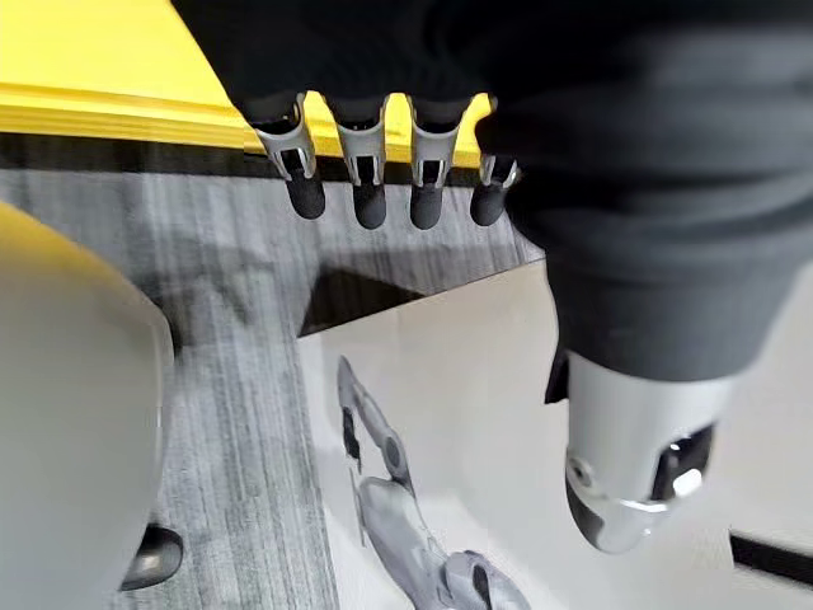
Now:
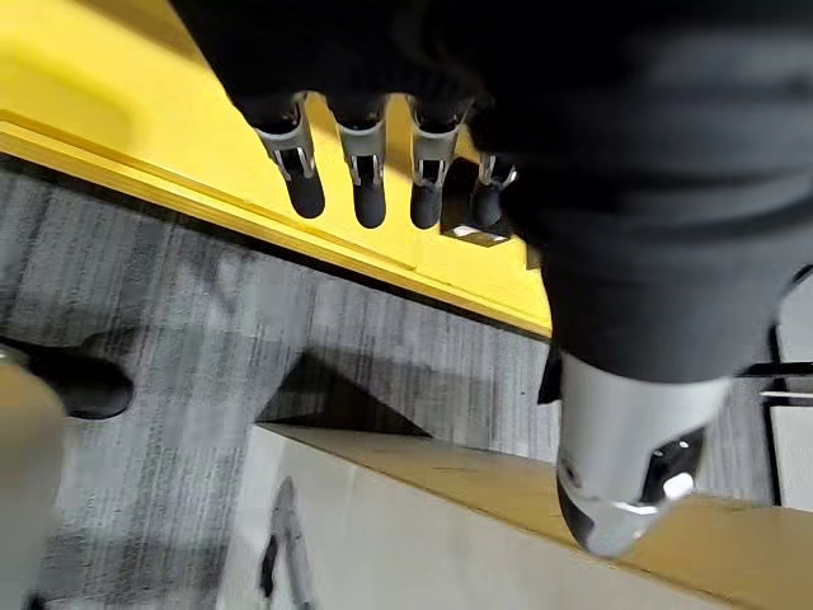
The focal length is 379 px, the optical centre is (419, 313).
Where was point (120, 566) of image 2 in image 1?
[226, 482]
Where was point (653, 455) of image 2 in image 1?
on the gripper
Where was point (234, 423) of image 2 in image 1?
[280, 343]
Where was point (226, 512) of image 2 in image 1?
[301, 417]
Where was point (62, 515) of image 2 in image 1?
[163, 460]
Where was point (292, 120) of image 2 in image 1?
on the gripper
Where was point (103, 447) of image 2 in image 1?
[173, 390]
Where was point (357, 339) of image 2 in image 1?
[368, 238]
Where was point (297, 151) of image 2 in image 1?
on the gripper
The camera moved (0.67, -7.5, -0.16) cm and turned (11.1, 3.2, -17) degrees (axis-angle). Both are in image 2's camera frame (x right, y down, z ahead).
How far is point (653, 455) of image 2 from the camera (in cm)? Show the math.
Same point in image 1: it moves with the camera, so can't triangulate
Depth by eye ~ 7.2 cm
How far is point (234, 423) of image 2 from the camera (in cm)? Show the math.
Same point in image 1: (280, 343)
Lens distortion: small
Corrected for the turn = (280, 343) rotated by (-11.1, -3.2, 17) degrees = (238, 371)
Parallax in y = 371 - 423 = -52 px
Pixels from centre = 371 - 313 = 58 px
Depth = (focal length * move down - pixels from centre * move ahead) / parallax = (379 * (-7.5) - 58 * (-0.16)) / (-52) = (-2842.5 - (-9.28)) / (-52) = -2833.22 / (-52) = 54.5 cm
